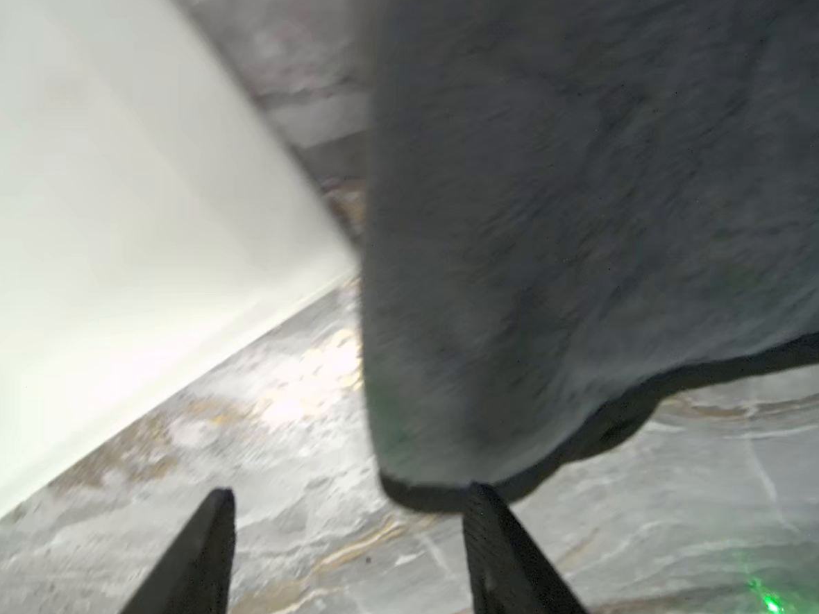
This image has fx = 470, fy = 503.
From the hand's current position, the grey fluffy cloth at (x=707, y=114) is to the right.
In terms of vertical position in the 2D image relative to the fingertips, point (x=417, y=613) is further down.
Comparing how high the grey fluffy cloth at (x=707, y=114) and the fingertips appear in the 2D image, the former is higher.
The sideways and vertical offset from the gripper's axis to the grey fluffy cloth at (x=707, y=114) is 7.9 centimeters right and 6.6 centimeters up.
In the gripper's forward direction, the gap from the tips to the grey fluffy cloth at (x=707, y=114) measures 4.8 centimeters.
